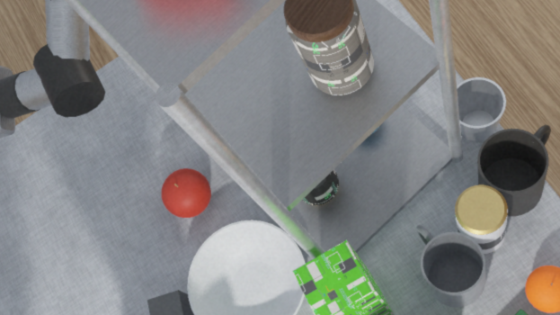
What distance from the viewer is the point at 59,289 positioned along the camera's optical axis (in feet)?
4.00

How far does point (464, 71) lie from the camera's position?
1.95 metres

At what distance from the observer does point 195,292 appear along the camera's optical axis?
1113mm

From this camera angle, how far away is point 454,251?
1.08 meters

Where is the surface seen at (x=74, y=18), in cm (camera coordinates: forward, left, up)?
(95.4, 25.6, 17.3)

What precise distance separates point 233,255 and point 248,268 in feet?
0.10

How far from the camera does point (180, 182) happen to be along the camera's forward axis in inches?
45.20

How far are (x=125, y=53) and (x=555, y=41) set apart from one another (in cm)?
139.4

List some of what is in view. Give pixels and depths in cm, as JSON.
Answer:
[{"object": "box", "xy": [342, 292], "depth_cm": 89.8}]

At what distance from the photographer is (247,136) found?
0.86 m

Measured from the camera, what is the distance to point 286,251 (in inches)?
44.01

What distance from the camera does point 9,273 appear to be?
1.25 m

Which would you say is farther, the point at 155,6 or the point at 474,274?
the point at 474,274

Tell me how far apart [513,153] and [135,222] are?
1.945 ft

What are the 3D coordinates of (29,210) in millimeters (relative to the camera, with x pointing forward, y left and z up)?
(1281, 420, -88)

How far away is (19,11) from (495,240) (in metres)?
1.85
